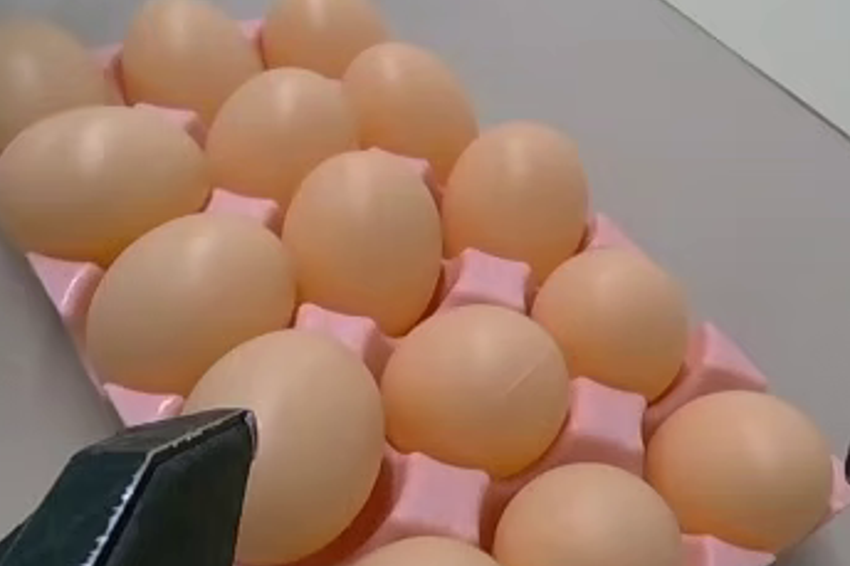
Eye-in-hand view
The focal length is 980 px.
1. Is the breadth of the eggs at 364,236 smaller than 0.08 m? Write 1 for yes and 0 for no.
1
